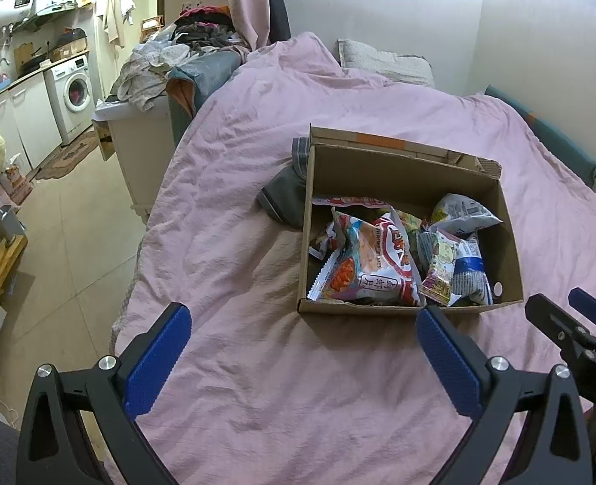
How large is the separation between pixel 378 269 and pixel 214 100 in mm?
457

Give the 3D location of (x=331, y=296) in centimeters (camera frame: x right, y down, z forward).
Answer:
(3.2, 5.1, 24.7)

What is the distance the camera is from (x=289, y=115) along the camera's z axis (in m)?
0.626

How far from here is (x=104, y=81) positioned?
6.001 ft

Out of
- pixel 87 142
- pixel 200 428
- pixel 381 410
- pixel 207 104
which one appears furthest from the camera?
pixel 87 142

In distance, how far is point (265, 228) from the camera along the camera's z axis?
395 millimetres

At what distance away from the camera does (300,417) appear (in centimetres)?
22.3

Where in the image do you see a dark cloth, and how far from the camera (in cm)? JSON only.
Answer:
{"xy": [284, 195], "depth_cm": 40.8}

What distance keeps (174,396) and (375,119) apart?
86.1cm

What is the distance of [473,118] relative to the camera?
34.02 inches

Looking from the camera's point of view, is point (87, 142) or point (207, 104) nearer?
point (207, 104)

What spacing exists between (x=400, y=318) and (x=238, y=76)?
2.057 ft

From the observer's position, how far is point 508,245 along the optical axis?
0.274 m

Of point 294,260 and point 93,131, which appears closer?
point 294,260

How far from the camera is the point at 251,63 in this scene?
0.638 meters

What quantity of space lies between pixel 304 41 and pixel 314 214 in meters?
0.868

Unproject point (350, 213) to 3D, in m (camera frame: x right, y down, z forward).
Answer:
(0.067, -0.037, 0.336)

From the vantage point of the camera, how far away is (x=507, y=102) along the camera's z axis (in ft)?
3.157
